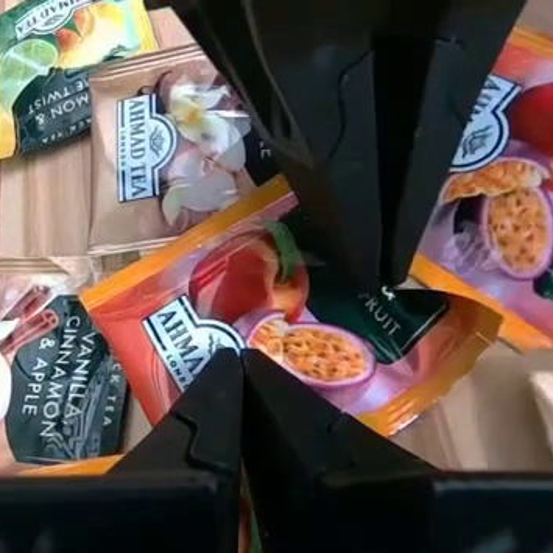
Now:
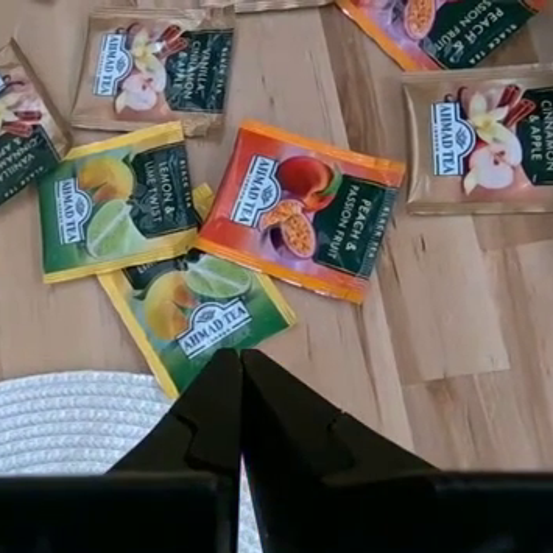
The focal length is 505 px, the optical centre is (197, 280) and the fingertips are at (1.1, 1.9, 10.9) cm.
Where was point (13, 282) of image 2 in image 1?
out of view
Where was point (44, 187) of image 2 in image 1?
out of view
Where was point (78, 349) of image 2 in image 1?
out of view
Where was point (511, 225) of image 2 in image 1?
out of view
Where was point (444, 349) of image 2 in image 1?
out of view
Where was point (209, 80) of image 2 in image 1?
[89, 396]
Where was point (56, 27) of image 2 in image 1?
out of view
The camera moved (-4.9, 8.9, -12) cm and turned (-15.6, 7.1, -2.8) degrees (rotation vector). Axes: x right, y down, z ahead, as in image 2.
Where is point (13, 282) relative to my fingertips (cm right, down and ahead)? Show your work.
Same point in image 1: out of view, so can't triangulate
Depth ≈ 24.2 cm
Right of the camera = (x - centre x) * depth / focal length = (13 - 197) * 24.2 / 505 = -8.8 cm
Down from the camera = (y - centre y) * depth / focal length = (282 - 280) * 24.2 / 505 = 0.1 cm
Offset = (right, down, depth) - fingertips = (-8.8, 0.1, 24.2) - (1.1, 1.9, 10.9) = (-9.9, -1.8, 13.3) cm
Between the fingers? no
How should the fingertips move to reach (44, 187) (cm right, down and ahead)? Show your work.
Same point in image 1: out of view, so can't triangulate
Depth ≈ 24.4 cm
Right of the camera = (x - centre x) * depth / focal length = (44 - 197) * 24.4 / 505 = -7.4 cm
Down from the camera = (y - centre y) * depth / focal length = (187 - 280) * 24.4 / 505 = -4.5 cm
Offset = (right, down, depth) - fingertips = (-7.4, -4.5, 24.4) - (1.1, 1.9, 10.9) = (-8.5, -6.4, 13.5) cm
Between the fingers? no
